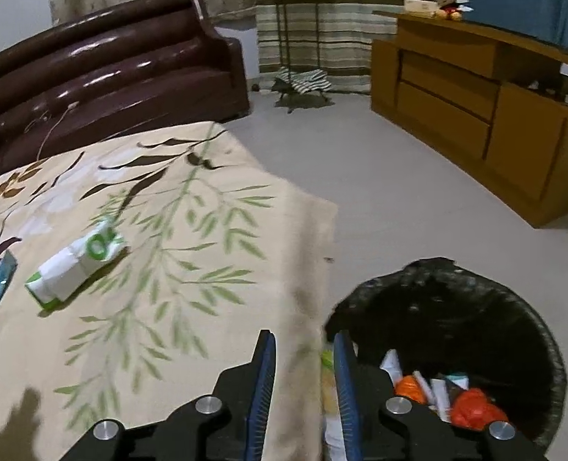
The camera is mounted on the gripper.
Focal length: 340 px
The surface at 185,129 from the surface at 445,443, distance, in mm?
roughly 508 mm
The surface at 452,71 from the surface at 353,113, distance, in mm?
roughly 854 mm
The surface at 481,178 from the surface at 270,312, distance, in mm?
roughly 1453 mm
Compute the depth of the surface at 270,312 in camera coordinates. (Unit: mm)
roughly 191 mm
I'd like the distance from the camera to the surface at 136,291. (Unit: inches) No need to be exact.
roughly 8 in
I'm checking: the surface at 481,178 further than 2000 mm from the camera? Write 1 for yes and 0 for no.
0
